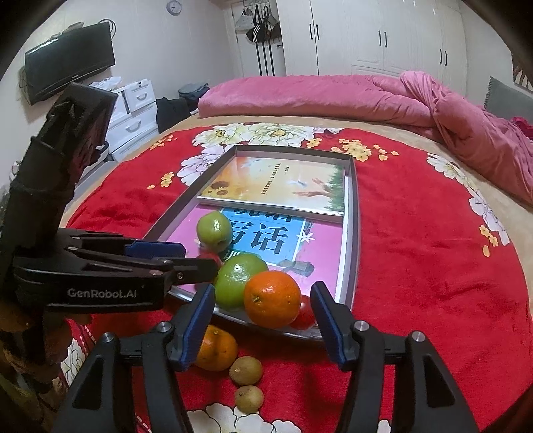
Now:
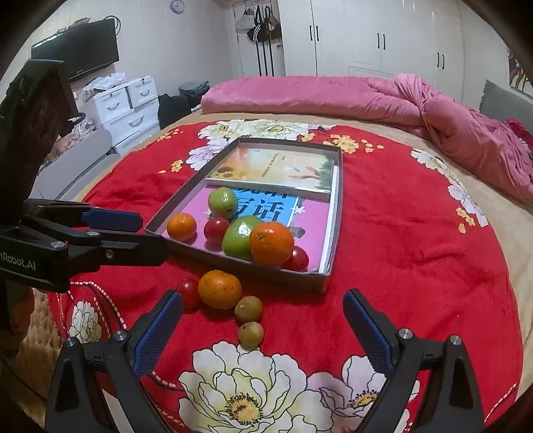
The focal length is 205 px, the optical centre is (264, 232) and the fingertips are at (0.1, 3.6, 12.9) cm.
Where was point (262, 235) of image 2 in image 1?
[258, 297]
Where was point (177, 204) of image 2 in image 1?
[164, 230]
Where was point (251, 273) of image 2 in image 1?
[248, 329]
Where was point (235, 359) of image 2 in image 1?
[231, 423]
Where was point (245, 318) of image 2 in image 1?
[241, 382]
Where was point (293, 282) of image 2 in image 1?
[300, 342]
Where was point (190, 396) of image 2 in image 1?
out of view
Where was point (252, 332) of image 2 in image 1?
[250, 402]
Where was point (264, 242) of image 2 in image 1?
[262, 306]
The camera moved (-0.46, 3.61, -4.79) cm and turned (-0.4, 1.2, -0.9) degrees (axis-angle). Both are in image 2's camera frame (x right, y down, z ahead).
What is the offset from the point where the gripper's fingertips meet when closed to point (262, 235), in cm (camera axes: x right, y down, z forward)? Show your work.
Same point in image 1: (258, 297)
Lens distortion: small
Corrected for the turn = (258, 297) rotated by (0.4, -1.2, 0.9) degrees = (253, 295)
Parallax in y = 295 − 235 = 60 px
Pixels from centre = 295 − 232 = 63 px
Depth = (focal length × move down − pixels from centre × move ahead) / parallax = (205 × 3.61 − 63 × (-4.79)) / 60 = (740.05 − (-301.77)) / 60 = 1041.82 / 60 = 17.4 cm
Right of the camera = (x − centre x) × depth / focal length = (262 − 264) × 17.4 / 205 = -0.2 cm
Down from the camera = (y − centre y) × depth / focal length = (235 − 232) × 17.4 / 205 = 0.3 cm
From the fingertips = (right, down, depth) − fingertips = (-0.2, 0.3, 17.4) − (0.1, 3.6, 12.9) = (-0.3, -3.3, 4.5) cm
Between the fingers? no
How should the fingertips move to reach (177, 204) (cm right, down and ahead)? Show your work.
Same point in image 1: (164, 230)
Lens distortion: too large to triangulate
Depth by eye ≈ 28.5 cm
Right of the camera ≈ -13.0 cm
Down from the camera ≈ -4.2 cm
From the fingertips = (right, down, depth) − fingertips = (-13.0, -4.2, 28.5) − (0.1, 3.6, 12.9) = (-13.1, -7.8, 15.6) cm
Between the fingers? no
